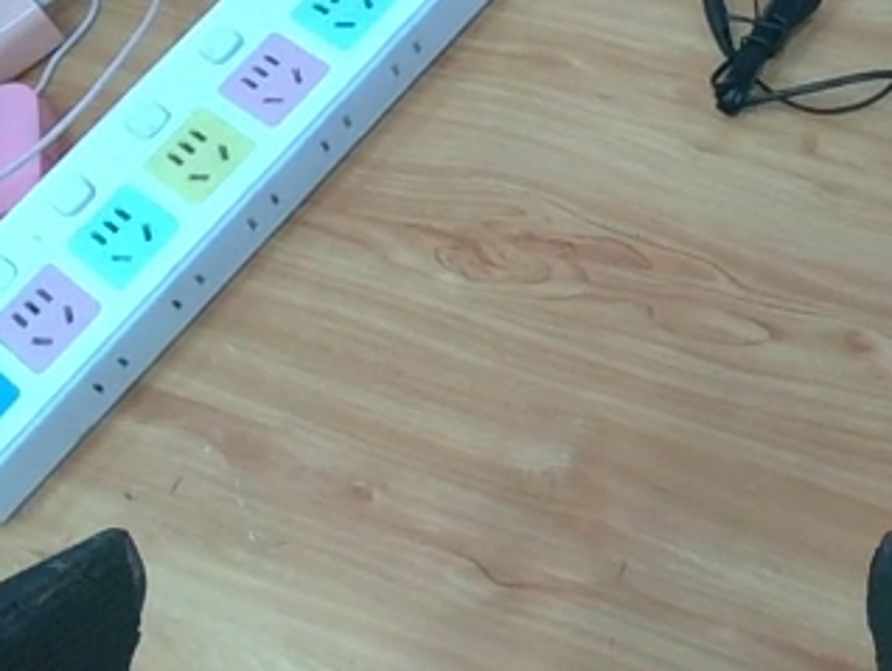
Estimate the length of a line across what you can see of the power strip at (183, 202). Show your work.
Real size ≈ 8.4 cm
Opposite edges: (98, 121), (246, 262)
Size in the image = sqrt((246 - 98)^2 + (262 - 121)^2) = 204 px
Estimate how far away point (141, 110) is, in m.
0.474
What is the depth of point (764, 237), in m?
0.446
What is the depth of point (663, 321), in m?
0.439
